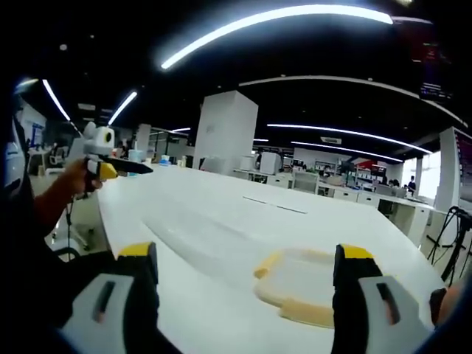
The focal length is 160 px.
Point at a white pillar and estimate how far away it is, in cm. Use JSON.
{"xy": [228, 117], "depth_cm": 331.8}
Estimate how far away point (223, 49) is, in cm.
192.8
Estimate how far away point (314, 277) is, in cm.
19.0
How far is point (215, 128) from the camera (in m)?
3.508
